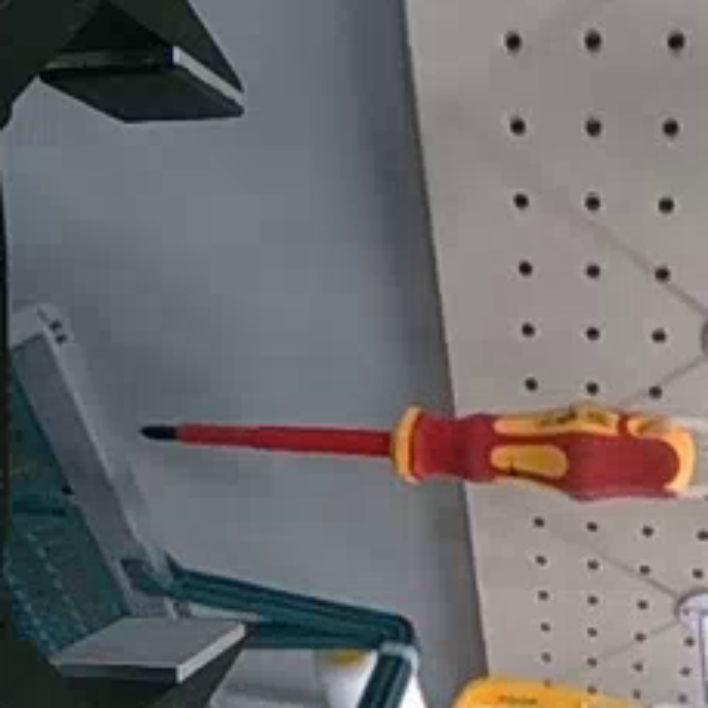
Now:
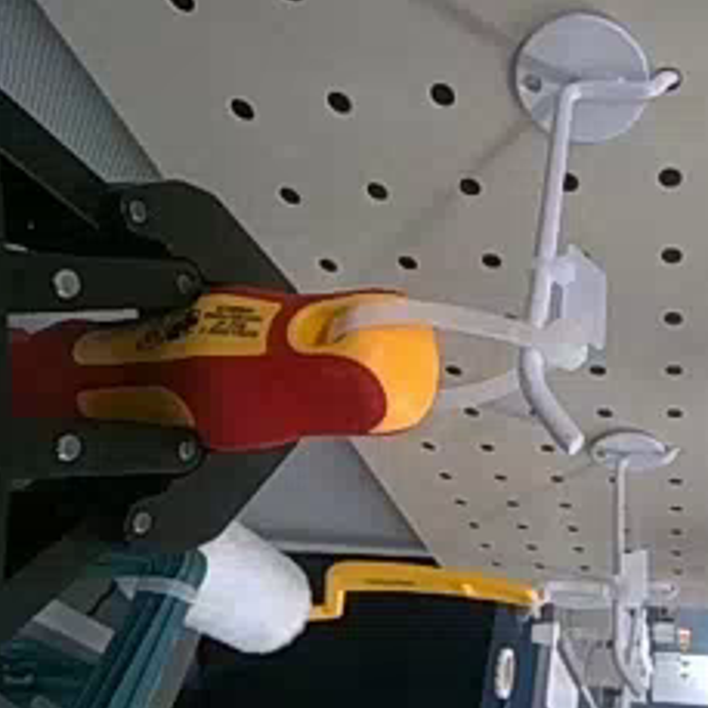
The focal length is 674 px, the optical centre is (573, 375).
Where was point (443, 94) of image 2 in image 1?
[659, 336]
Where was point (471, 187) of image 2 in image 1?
[656, 392]
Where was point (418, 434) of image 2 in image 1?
[540, 583]
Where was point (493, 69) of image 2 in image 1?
[695, 326]
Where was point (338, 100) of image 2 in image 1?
[592, 333]
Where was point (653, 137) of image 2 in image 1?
out of view
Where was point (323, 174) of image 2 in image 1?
[561, 374]
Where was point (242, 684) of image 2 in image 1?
out of view
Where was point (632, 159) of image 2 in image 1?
out of view
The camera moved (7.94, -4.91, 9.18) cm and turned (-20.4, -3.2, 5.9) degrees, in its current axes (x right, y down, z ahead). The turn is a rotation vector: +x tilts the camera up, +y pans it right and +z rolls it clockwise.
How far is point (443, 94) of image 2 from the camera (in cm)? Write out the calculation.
Match in image 1: (659, 336)
Lens distortion: small
With the camera's turn undone = (659, 336) rotated by (20.4, 3.2, -5.9) degrees = (690, 66)
Disparity in x = 690 - 443 = 247 px
Pixels from centre = 690 - 573 = 117 px
Depth = (focal length * move right - pixels from centre * move ahead) / disparity = (674 * 7.94 - 117 * 9.18) / 247 = (5351.56 - 1074.06) / 247 = 4277.5 / 247 = 17.3 cm
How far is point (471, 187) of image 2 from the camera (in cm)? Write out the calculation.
Match in image 1: (656, 392)
Lens distortion: small
With the camera's turn undone = (656, 392) rotated by (20.4, 3.2, -5.9) degrees = (689, 131)
Disparity in x = 689 - 471 = 218 px
Pixels from centre = 689 - 573 = 116 px
Depth = (focal length * move right - pixels from centre * move ahead) / disparity = (674 * 7.94 - 116 * 9.18) / 218 = (5351.56 - 1064.88) / 218 = 4286.68 / 218 = 19.7 cm
